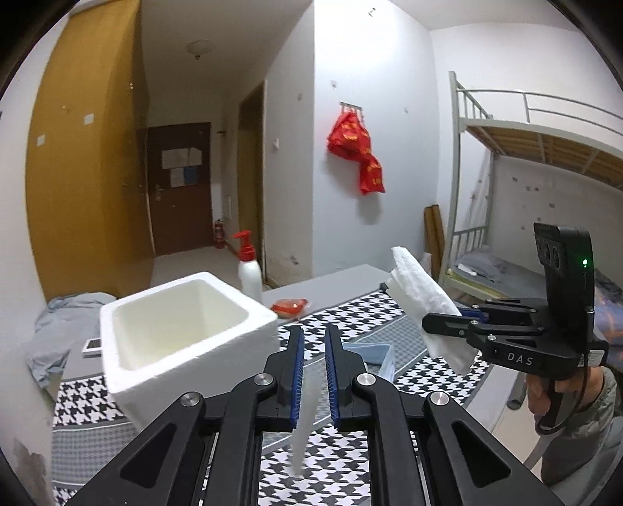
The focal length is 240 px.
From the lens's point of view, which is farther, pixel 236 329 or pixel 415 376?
pixel 415 376

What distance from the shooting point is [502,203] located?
1678 mm

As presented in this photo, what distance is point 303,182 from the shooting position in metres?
1.526

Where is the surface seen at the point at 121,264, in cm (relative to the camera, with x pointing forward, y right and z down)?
(120.9, -126.7, -4.1)

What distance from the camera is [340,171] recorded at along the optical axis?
59.86 inches

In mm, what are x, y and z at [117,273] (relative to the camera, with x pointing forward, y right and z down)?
(1094, -1186, 17)

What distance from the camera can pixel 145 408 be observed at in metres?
0.132

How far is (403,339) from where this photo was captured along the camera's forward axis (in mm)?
437

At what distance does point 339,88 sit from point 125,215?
187.8 centimetres

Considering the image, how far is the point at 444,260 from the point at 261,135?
6.233 feet

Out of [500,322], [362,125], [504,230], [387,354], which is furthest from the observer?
[504,230]

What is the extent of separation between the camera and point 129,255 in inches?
59.11

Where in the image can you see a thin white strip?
[302,428]

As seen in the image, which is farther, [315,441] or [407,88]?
[407,88]

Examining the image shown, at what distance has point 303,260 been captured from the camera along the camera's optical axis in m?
1.733

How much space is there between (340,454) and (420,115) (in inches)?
99.59

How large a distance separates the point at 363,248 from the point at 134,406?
184.3cm

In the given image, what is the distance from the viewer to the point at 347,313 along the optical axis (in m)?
0.535
